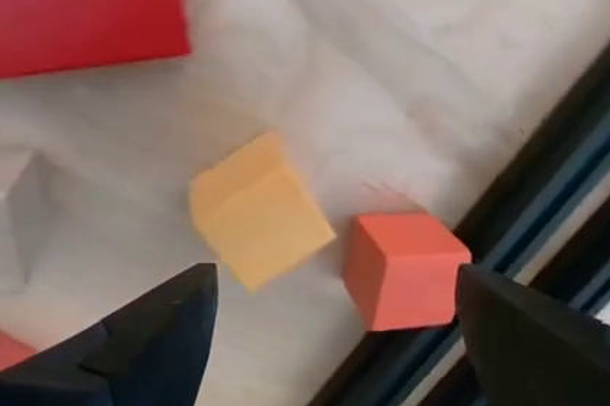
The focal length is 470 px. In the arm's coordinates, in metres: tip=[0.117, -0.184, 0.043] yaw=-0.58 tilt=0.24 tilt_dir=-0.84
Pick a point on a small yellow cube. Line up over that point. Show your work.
Small yellow cube: pixel (258, 213)
Spot straight below the gripper: (306, 227)
Offset right in the picture ~ -0.014 m
Offset up in the picture ~ 0.006 m
Picture right, in the arm's axes = (cos(yaw), sin(yaw)) = (cos(-0.58), sin(-0.58)) = (0.836, -0.548)
Picture up, in the arm's axes = (-sin(yaw), cos(yaw)) = (0.548, 0.836)
Move = offset right * picture right + offset up * picture up = -0.014 * (0.836, -0.548) + 0.006 * (0.548, 0.836) = (-0.008, 0.013) m
Target = tip + move = (0.117, -0.184) + (-0.008, 0.013) = (0.109, -0.171) m
Distance to move = sqrt((-0.008)**2 + 0.013**2) = 0.015 m
Lined up to begin with (within 0.02 m)? 0.015 < 0.02, so yes
